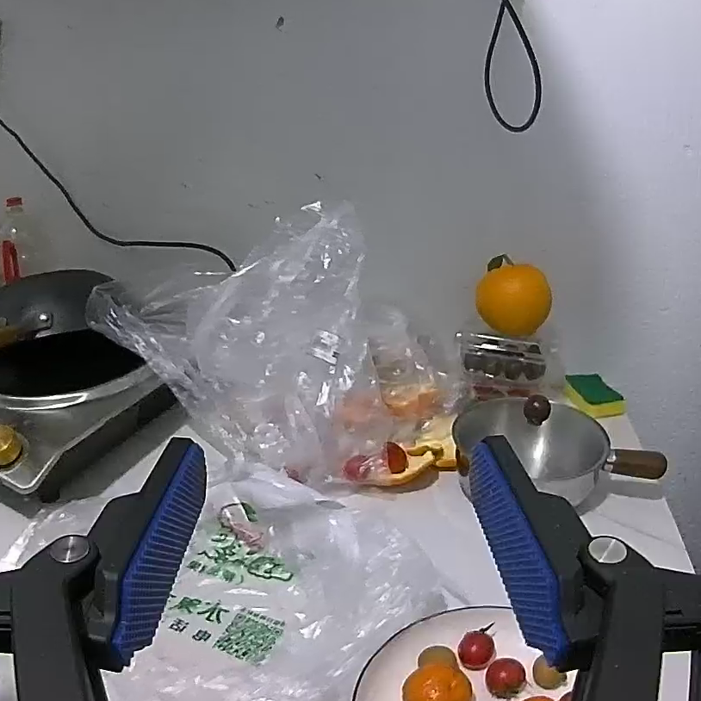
> Which sits closer to the camera, the yellow fruit located at x=515, y=291 or the pan located at x=558, y=443, in this frame?
the pan
> Planning a pinch grasp on the yellow fruit located at x=515, y=291: how wide is it? Use metres.
0.094 metres
